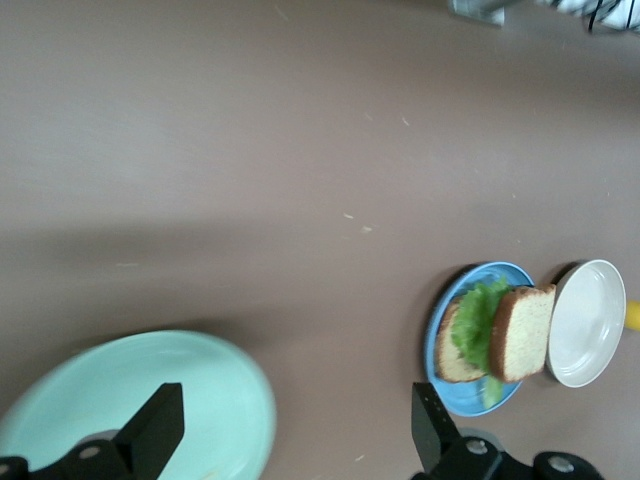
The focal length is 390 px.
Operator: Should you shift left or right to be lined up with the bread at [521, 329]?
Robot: right
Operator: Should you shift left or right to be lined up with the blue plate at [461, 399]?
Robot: right
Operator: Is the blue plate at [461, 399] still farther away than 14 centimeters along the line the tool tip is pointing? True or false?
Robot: true
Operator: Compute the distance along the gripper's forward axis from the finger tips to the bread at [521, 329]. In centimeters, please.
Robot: 27.5
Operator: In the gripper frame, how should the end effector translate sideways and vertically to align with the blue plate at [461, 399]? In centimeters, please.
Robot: 18.6 to the right, 16.3 down
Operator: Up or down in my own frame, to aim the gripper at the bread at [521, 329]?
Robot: down
